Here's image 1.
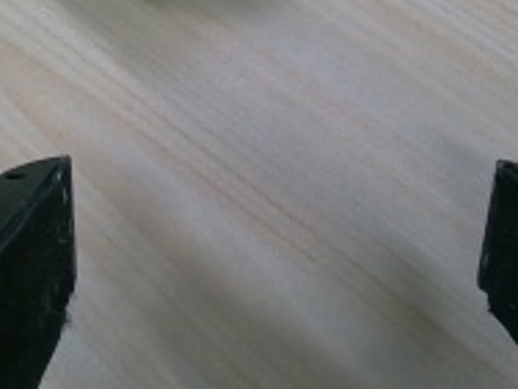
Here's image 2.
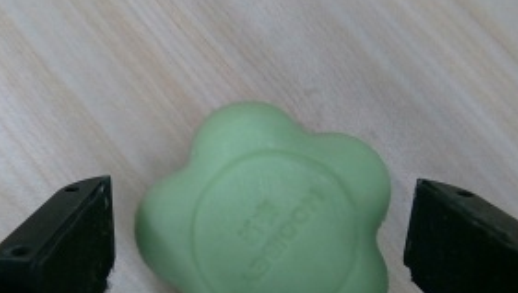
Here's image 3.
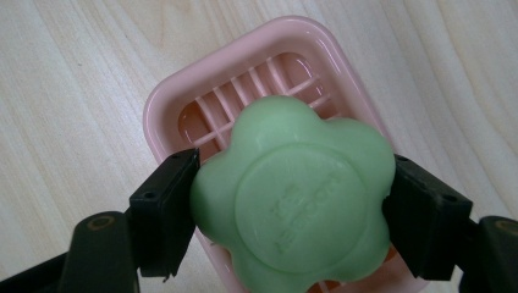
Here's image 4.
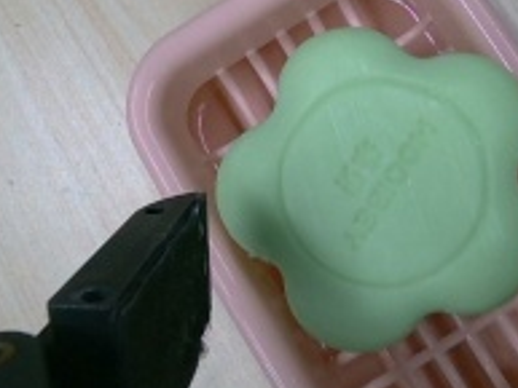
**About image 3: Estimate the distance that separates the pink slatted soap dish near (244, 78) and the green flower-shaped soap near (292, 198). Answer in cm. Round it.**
7 centimeters

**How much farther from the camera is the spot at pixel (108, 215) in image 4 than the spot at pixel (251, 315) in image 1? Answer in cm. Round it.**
5 centimeters

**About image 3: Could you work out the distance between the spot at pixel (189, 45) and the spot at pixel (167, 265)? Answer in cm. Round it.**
11 centimeters

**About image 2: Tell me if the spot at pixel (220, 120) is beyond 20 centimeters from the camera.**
no

